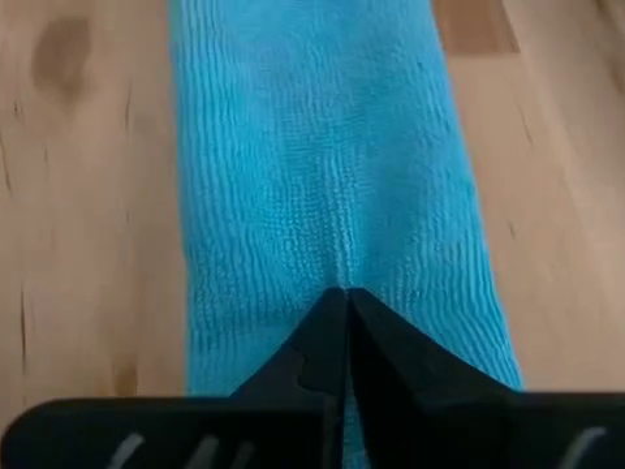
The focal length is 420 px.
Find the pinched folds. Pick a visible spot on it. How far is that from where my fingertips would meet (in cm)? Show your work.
Where the fingertips would meet: pixel (349, 307), depth ≈ 10.9 cm
Pinched folds: pixel (322, 170), depth ≈ 11.2 cm
Forward = object depth − fingertip depth = 11.2 − 10.9 = 0.3 cm
Right of the fingertips ≈ -0.7 cm
Down from the fingertips ≈ -3.6 cm
Distance = √(forward² + right² + down²) = √(0.3² + (-0.7)² + (-3.6)²) = 3.7 cm
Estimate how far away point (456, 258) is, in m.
0.104
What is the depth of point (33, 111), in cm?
11.0
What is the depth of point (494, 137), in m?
0.124
